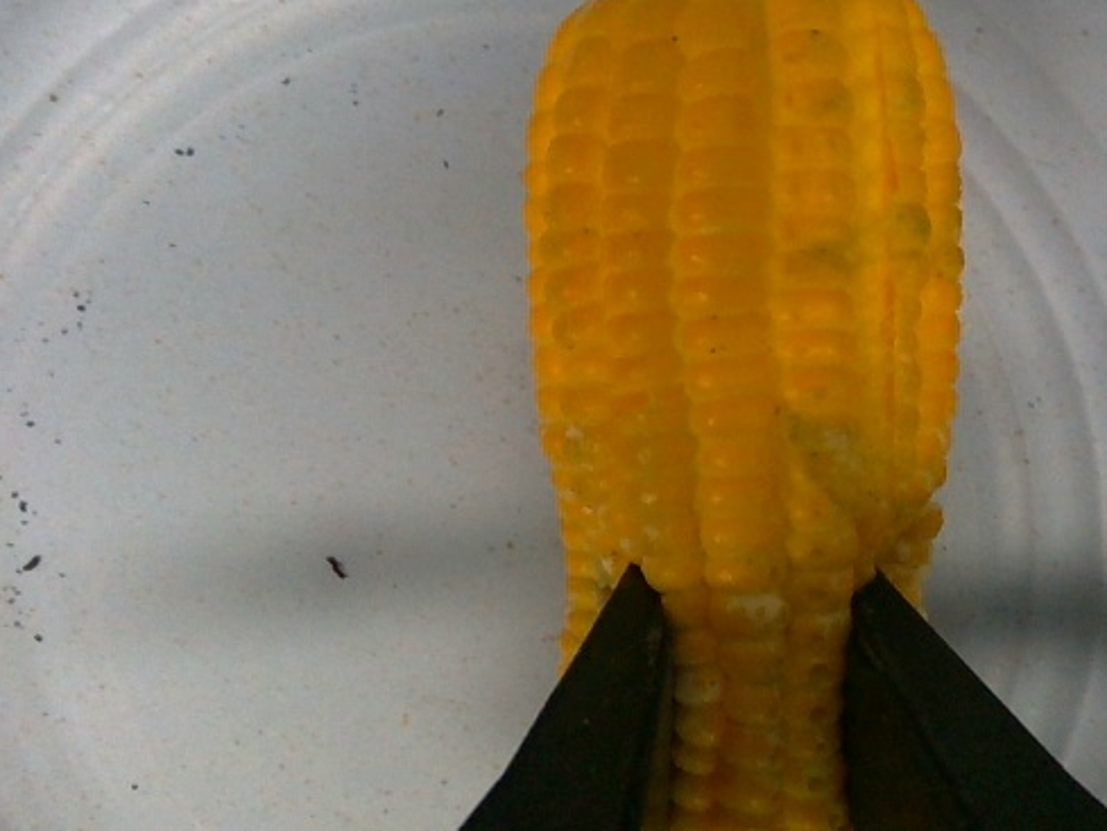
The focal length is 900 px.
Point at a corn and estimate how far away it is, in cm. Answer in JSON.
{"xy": [745, 141], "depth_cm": 8.8}
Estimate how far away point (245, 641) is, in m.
0.14
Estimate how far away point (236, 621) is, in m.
0.14
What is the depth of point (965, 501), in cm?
12.9
